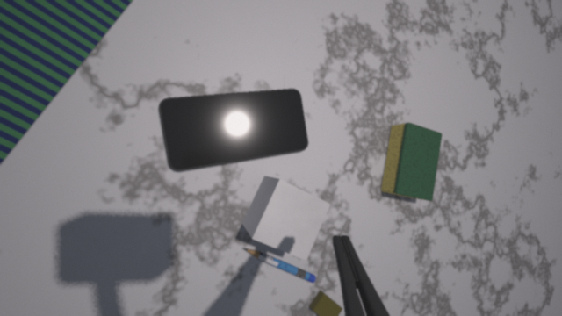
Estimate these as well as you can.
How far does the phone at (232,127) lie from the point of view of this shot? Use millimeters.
266
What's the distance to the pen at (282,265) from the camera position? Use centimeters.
28.0
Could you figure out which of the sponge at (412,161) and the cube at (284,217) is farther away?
sponge
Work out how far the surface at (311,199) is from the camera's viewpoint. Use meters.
0.238
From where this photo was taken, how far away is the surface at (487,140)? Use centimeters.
40.4
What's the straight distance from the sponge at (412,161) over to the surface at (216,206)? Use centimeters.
25.0
